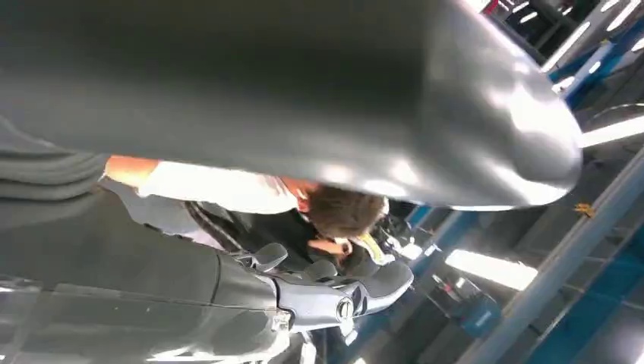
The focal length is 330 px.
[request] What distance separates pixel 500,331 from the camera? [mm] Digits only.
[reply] 2194
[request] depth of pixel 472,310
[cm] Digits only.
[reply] 211.8
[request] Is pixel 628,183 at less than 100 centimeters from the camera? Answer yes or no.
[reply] No.
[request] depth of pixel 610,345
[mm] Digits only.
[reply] 1709
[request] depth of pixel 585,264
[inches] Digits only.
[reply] 86.5
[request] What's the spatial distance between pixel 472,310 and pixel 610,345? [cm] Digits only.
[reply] 67.2
